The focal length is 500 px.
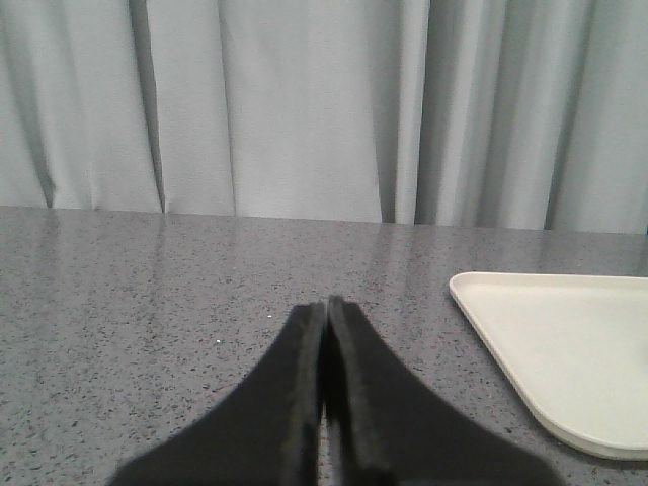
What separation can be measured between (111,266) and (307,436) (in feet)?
1.40

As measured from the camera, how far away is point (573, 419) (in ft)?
0.90

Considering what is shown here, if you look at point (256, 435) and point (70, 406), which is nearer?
point (256, 435)

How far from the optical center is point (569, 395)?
11.66 inches

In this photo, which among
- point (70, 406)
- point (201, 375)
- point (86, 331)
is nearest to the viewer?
point (70, 406)

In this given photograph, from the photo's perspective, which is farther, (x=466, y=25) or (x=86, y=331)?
(x=466, y=25)

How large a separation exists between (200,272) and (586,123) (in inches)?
20.80

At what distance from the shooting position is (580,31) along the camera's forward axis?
0.61 metres

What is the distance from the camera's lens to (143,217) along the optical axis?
1.999 feet

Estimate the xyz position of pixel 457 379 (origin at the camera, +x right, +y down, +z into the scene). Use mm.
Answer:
(82, 98, 309)

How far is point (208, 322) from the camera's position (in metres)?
0.36

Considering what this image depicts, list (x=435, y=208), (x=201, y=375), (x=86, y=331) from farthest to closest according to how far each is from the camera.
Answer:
(x=435, y=208) > (x=86, y=331) > (x=201, y=375)

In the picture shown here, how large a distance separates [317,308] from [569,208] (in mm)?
665

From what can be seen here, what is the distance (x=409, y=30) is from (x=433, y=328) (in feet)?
1.23

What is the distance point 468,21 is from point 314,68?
193 mm

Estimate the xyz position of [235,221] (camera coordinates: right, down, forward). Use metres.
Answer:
(-0.111, 0.001, 0.615)

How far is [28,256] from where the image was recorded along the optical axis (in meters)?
0.47

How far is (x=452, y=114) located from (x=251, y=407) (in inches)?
23.94

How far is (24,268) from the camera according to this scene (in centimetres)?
44.2

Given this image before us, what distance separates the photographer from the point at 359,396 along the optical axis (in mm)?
77

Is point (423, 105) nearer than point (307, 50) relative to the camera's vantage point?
No

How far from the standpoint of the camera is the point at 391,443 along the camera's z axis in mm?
63

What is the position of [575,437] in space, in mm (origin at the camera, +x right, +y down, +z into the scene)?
(124, 107, 247)
